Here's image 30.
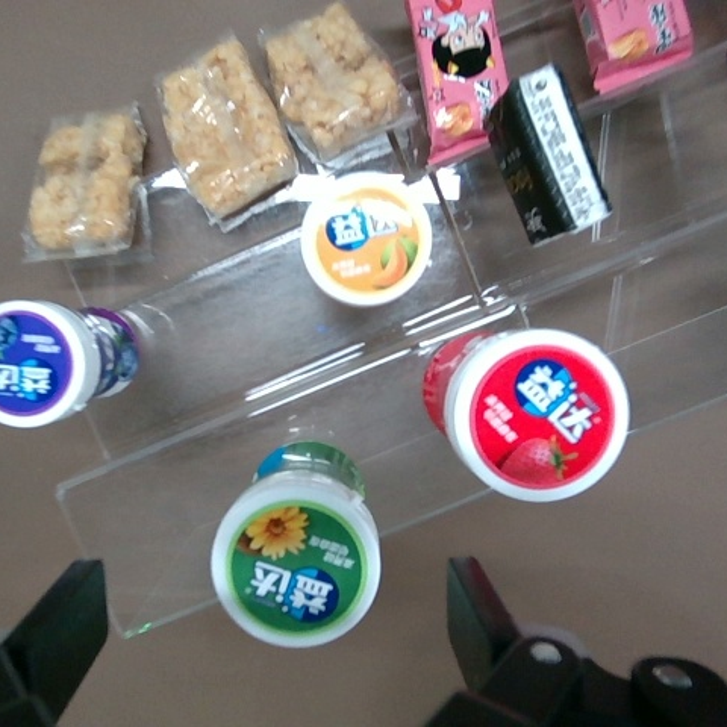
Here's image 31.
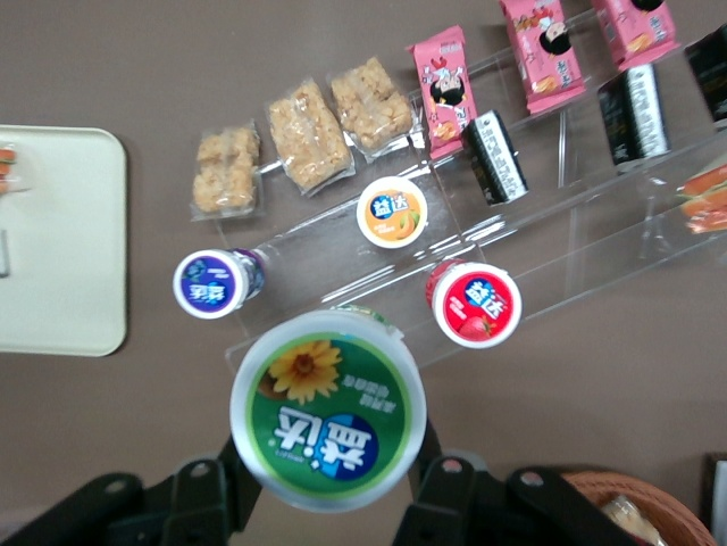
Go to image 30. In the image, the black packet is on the right.
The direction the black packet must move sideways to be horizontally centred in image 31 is left.
